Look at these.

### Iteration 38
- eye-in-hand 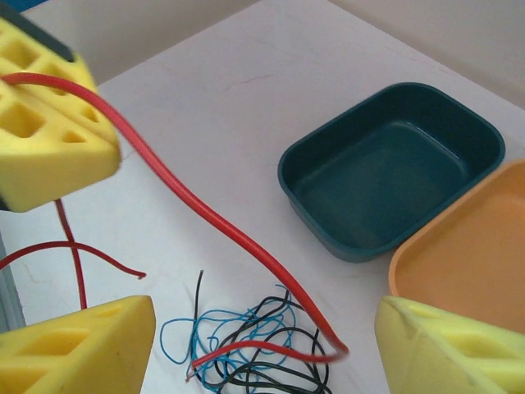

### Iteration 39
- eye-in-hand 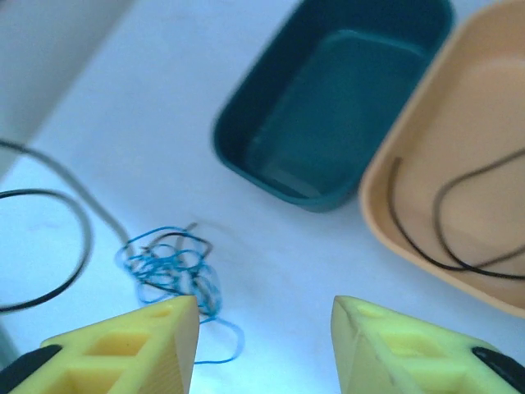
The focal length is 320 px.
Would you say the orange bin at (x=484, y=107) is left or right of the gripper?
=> right
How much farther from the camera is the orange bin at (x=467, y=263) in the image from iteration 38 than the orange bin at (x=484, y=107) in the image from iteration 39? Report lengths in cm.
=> 5.1cm
